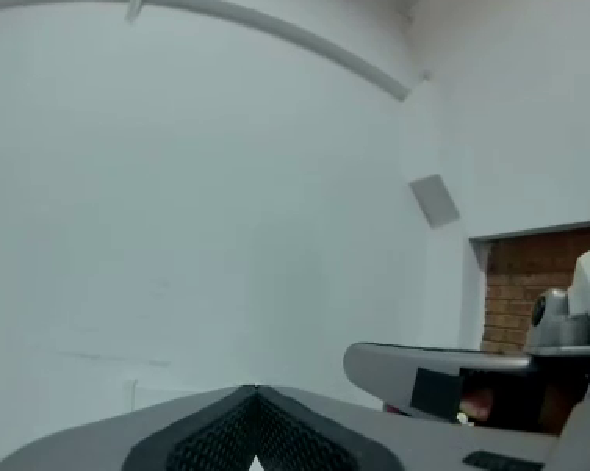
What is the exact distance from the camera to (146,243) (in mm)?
510

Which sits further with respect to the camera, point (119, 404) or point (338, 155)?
point (338, 155)

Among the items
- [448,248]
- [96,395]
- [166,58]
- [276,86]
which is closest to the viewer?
[96,395]

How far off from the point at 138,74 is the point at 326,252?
2.655 ft

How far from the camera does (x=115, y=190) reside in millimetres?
495

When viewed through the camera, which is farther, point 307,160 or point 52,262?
point 307,160

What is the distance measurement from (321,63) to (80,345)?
1.285 meters

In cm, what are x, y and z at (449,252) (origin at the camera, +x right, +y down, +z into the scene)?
(65.2, 5.5, 93.6)

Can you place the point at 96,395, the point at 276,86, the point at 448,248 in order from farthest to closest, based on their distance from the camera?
the point at 448,248
the point at 276,86
the point at 96,395

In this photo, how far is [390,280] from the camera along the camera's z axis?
0.853 m

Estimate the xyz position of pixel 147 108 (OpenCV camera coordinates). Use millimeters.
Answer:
(-401, -381, 567)

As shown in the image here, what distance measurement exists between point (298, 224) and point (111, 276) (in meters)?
0.529

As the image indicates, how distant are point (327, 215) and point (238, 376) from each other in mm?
553

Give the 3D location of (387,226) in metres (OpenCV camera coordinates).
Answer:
(0.348, -0.040, 0.892)

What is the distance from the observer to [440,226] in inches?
39.41

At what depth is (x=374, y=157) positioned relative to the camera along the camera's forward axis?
93.0 centimetres

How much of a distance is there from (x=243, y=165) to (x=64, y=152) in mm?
502

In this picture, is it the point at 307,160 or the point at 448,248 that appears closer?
the point at 307,160

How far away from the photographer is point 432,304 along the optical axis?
919mm

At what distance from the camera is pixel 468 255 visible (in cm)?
90.2

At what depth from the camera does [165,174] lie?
561 millimetres

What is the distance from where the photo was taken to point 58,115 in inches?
17.45

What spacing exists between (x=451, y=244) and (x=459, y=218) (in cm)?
11.6
